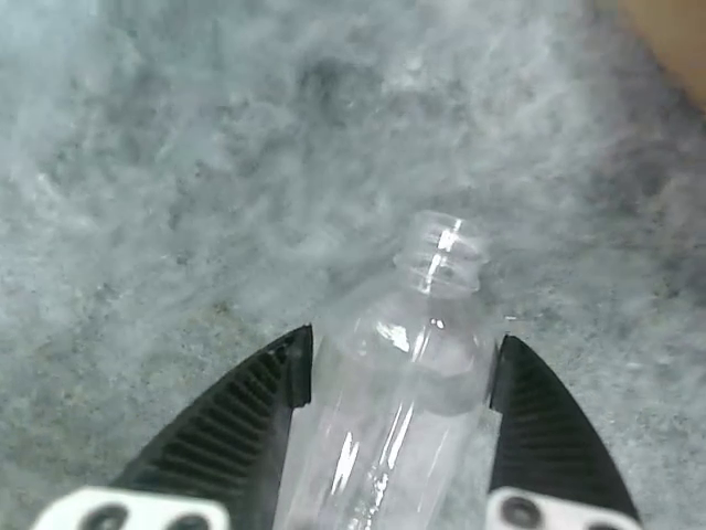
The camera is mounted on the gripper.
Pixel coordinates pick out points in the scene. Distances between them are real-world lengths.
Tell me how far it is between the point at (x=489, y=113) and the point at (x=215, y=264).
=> My estimate is 7.8 centimetres.
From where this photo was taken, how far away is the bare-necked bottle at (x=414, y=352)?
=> Close to 12.7 centimetres.
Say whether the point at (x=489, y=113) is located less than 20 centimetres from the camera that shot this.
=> yep
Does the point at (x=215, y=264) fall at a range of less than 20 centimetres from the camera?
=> yep
